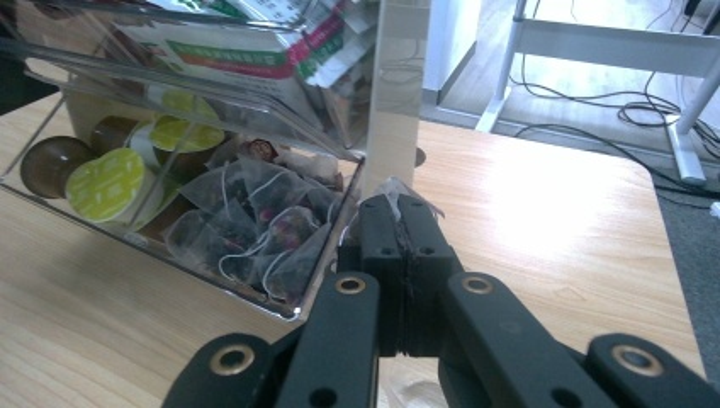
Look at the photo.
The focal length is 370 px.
Can you tell how far point (391, 101) is from the camera?
A) 74.2 cm
B) 19.0 cm
C) 37.5 cm
=> B
i need the depth for point (365, 97)
A) 8.8 cm
B) 39.7 cm
C) 4.1 cm
D) 18.6 cm
=> D
Checking: how far is point (522, 68) from my camera right now?
A) 203.3 cm
B) 97.3 cm
C) 46.6 cm
=> A
What is the depth value of point (405, 60)?
A) 9.1 cm
B) 75.0 cm
C) 37.1 cm
D) 18.3 cm
=> D
Find the distance between point (118, 233) and the camera.
A) 5.1 cm
B) 10.7 cm
C) 47.8 cm
D) 22.6 cm
=> D
Along the viewing direction, how far away is point (202, 128)?
A) 28.1 cm
B) 255.5 cm
C) 58.6 cm
D) 122.4 cm
=> A
